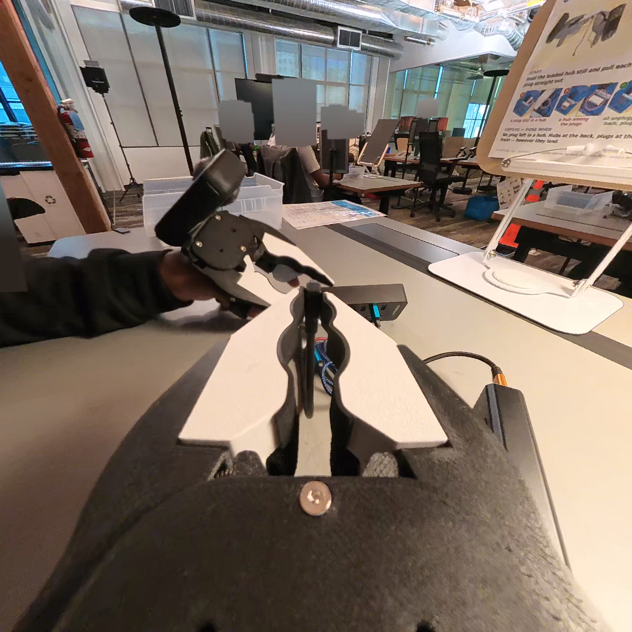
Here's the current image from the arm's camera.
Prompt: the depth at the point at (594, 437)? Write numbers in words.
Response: twenty-one centimetres

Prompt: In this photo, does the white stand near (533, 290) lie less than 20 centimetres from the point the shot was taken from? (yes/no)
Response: no

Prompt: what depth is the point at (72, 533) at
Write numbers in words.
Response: sixteen centimetres

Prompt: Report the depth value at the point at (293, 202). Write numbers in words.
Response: two hundred twenty-seven centimetres

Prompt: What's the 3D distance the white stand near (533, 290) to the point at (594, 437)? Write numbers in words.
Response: twenty-five centimetres

